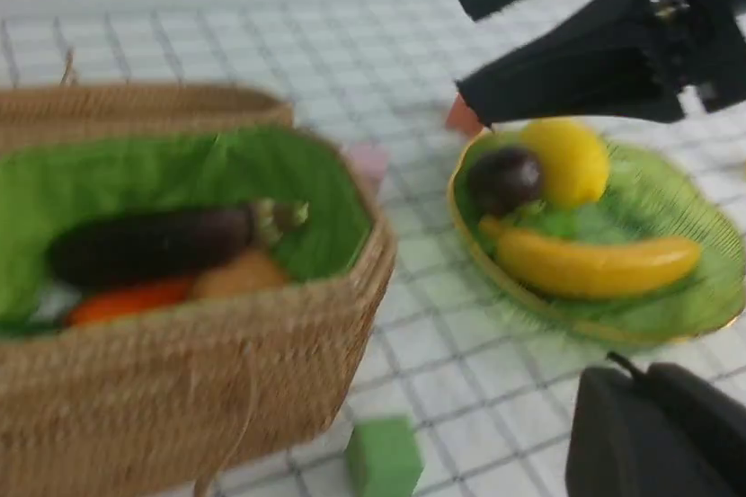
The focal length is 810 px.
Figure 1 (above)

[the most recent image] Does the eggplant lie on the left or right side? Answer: Left
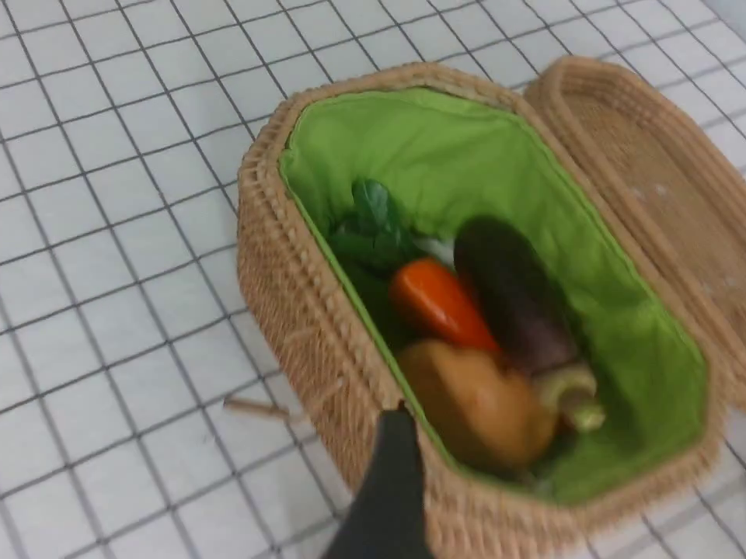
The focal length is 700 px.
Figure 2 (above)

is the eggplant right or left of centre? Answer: Right
